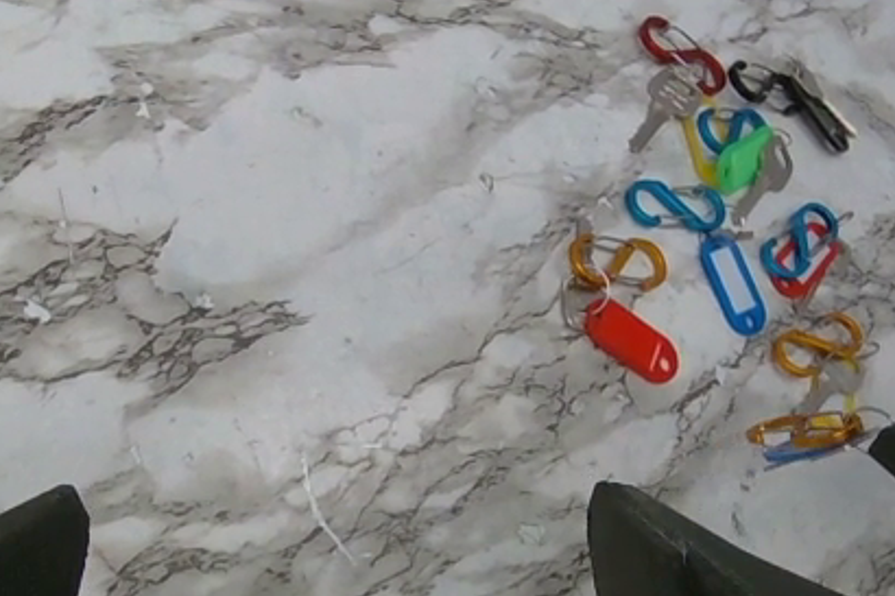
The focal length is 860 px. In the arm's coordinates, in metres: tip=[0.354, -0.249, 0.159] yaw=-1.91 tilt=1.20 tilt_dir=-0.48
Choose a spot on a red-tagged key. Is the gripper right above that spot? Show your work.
Red-tagged key: at (616, 330)
Going straight down, the gripper lands at: (203, 577)
Error right in the image ≈ 0.163 m
Error up in the image ≈ 0.103 m
Image right, in the arm's axes = (cos(yaw), sin(yaw)) = (cos(-1.91), sin(-1.91)) = (-0.333, -0.943)
Image up, in the arm's axes = (-sin(yaw), cos(yaw)) = (0.943, -0.333)
Move = error right × image right + error up × image up = 0.163 × (-0.333, -0.943) + 0.103 × (0.943, -0.333) = (0.043, -0.188) m
Goal = tip + move = (0.354, -0.249) + (0.043, -0.188) = (0.397, -0.437) m
Length of the move = √(0.043² + (-0.188)²) = 0.193 m
Lined up (within 0.02 m)? 0.193 ≥ 0.02, so no
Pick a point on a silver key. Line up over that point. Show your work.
Silver key: at (673, 97)
Going straight down, the gripper lands at: (203, 577)
Error right in the image ≈ 0.205 m
Error up in the image ≈ 0.225 m
Image right, in the arm's axes = (cos(yaw), sin(yaw)) = (cos(-1.91), sin(-1.91)) = (-0.333, -0.943)
Image up, in the arm's axes = (-sin(yaw), cos(yaw)) = (0.943, -0.333)
Move = error right × image right + error up × image up = 0.205 × (-0.333, -0.943) + 0.225 × (0.943, -0.333) = (0.144, -0.268) m
Goal = tip + move = (0.354, -0.249) + (0.144, -0.268) = (0.498, -0.517) m
Length of the move = √(0.144² + (-0.268)²) = 0.304 m
Already lined up (within 0.02 m)? 0.304 ≥ 0.02, so no
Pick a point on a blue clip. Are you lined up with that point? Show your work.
Blue clip: at (649, 188)
Going straight down, the gripper lands at: (203, 577)
Error right in the image ≈ 0.187 m
Error up in the image ≈ 0.174 m
Image right, in the arm's axes = (cos(yaw), sin(yaw)) = (cos(-1.91), sin(-1.91)) = (-0.333, -0.943)
Image up, in the arm's axes = (-sin(yaw), cos(yaw)) = (0.943, -0.333)
Move = error right × image right + error up × image up = 0.187 × (-0.333, -0.943) + 0.174 × (0.943, -0.333) = (0.102, -0.234) m
Goal = tip + move = (0.354, -0.249) + (0.102, -0.234) = (0.456, -0.483) m
Length of the move = √(0.102² + (-0.234)²) = 0.255 m
Lined up (within 0.02 m)? 0.255 ≥ 0.02, so no
